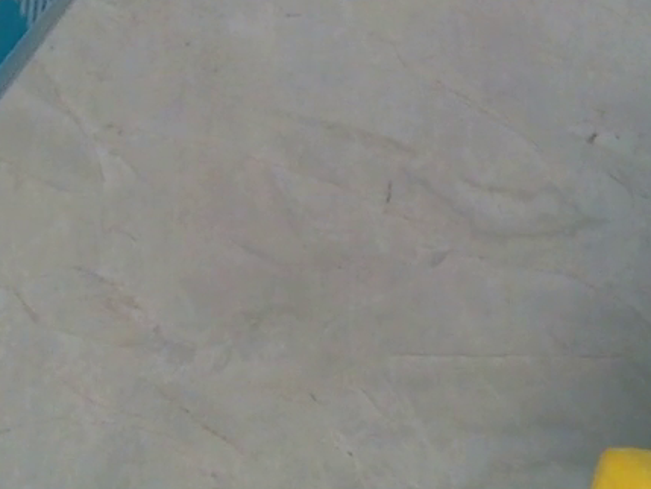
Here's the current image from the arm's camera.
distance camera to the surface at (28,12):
0.400m
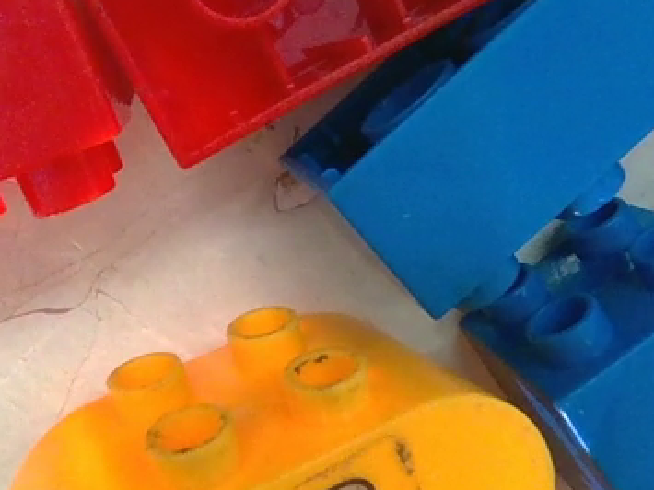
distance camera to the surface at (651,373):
0.086m
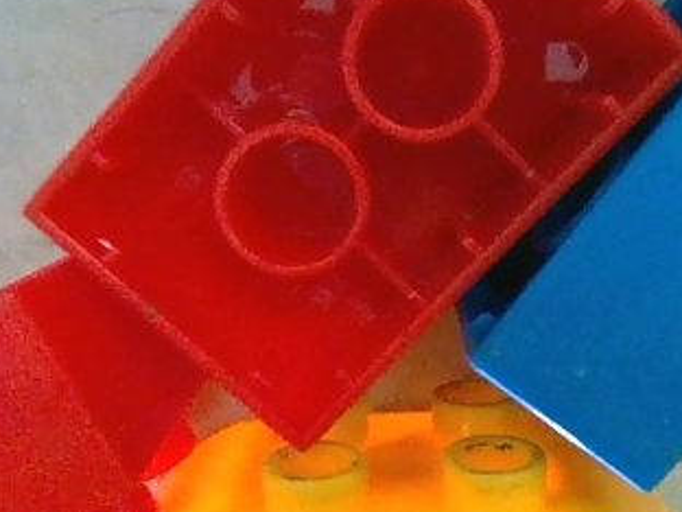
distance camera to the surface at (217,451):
0.093m
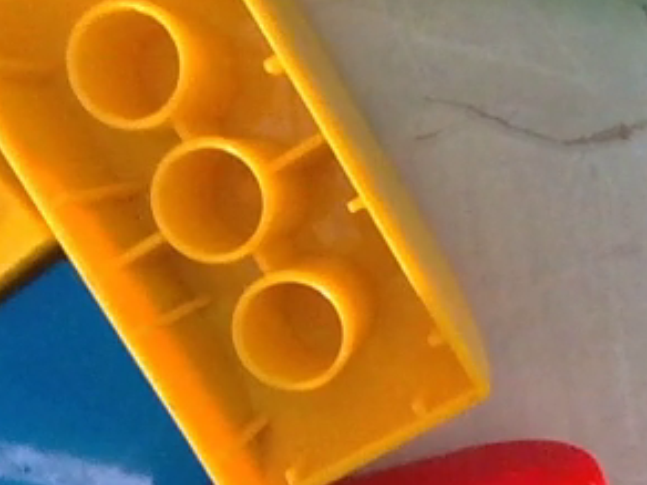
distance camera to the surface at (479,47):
0.106m
